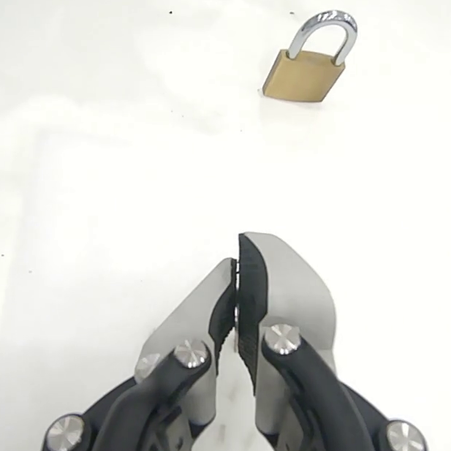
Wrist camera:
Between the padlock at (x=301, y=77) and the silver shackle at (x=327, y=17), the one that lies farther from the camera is the padlock.
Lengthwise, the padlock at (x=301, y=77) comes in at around 6 centimetres.
